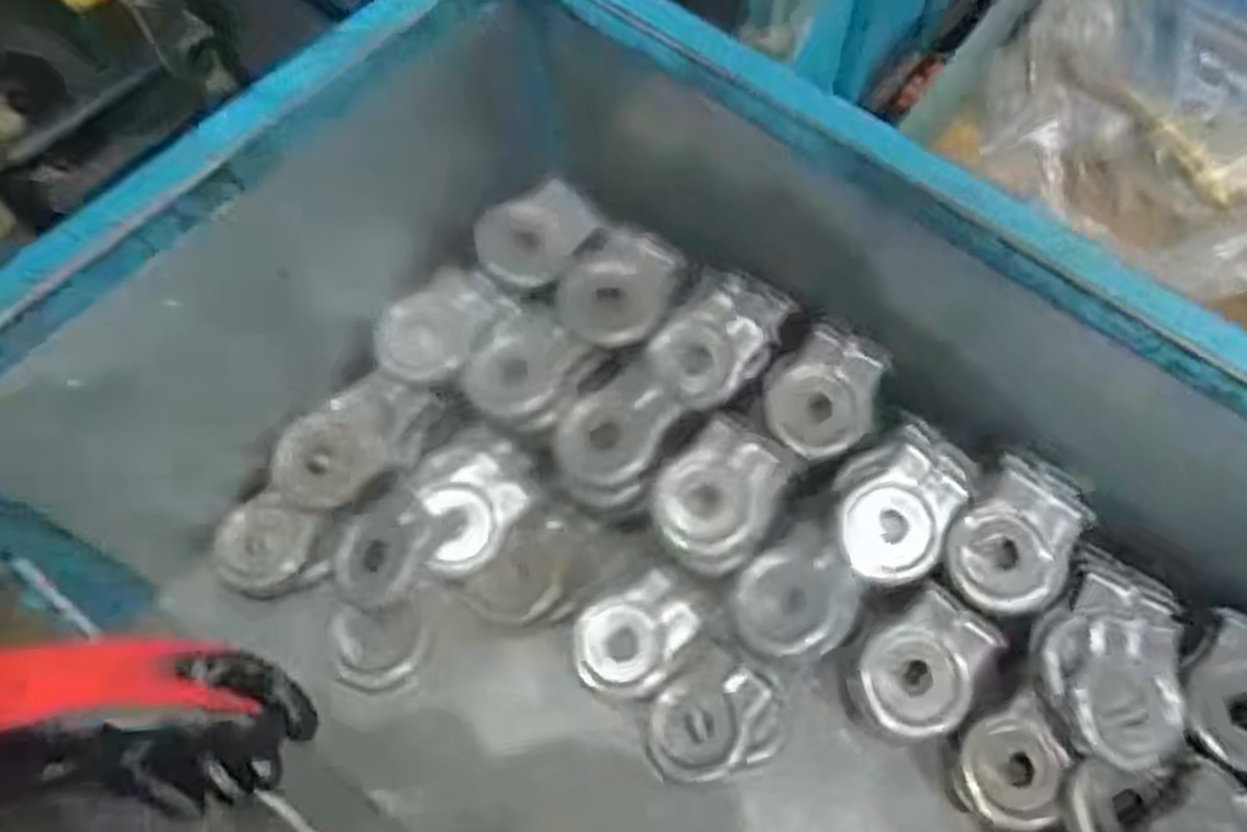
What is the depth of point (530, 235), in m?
0.938
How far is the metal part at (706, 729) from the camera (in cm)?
85.7
